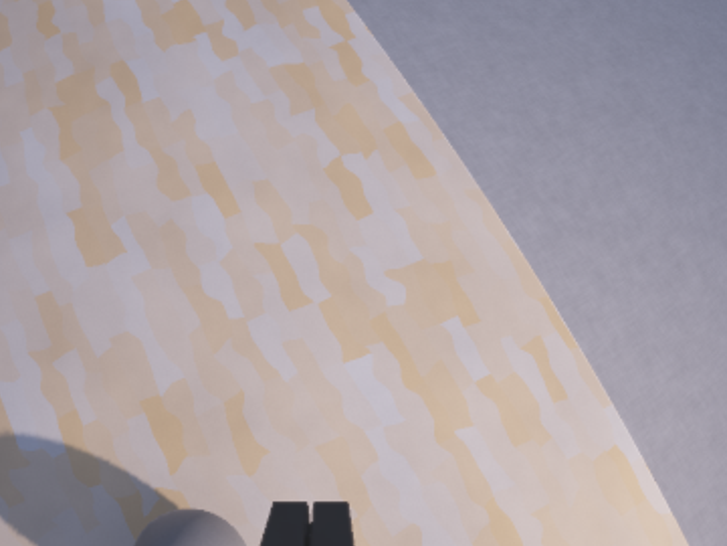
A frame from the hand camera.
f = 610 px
Q: In the left-right direction, how far is the surface at (118,150) from the fingers, in centimeters? A rough figure will do. Digits only. Positive means right.
A: -10
Q: How much up-down offset separates the surface at (118,150) from the TCP's approach line in the tool frame, in centimeters? A rough figure will do. Digits only. Count up as positive.
A: 2
Q: Is the target, the surface at (79,45), left or right of where the fingers are?
A: left
